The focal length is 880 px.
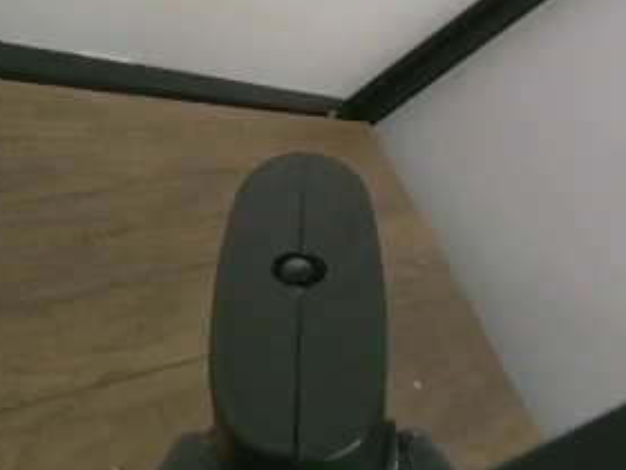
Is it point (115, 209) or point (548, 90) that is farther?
point (548, 90)

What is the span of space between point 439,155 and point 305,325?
76.2 cm

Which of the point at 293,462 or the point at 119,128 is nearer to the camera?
the point at 293,462

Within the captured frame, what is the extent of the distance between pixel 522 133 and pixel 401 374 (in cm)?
28.3

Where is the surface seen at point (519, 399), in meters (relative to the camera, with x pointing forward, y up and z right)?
(0.738, -0.134, 0.170)

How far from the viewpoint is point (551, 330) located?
770mm

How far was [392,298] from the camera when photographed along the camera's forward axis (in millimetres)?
657

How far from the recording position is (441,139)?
0.821 m

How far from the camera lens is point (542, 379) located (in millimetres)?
775

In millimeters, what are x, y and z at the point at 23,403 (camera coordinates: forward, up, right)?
(363, -69, -119)

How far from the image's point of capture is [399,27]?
75.2cm

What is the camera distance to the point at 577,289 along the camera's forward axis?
75.8 cm

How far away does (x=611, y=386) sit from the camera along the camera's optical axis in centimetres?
74.9

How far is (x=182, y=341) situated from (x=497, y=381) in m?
0.348

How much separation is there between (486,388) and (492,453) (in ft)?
0.207

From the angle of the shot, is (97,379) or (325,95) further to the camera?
(325,95)

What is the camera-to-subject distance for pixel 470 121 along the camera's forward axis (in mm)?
805

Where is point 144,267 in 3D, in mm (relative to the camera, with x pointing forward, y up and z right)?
(464, -17, -89)

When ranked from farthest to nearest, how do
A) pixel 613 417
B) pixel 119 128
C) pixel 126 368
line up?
pixel 119 128 → pixel 126 368 → pixel 613 417

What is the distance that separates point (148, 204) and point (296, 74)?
280mm

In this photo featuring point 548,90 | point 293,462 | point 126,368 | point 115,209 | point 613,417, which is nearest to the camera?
point 293,462

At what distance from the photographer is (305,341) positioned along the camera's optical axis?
2.87 inches

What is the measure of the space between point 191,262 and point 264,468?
434 millimetres
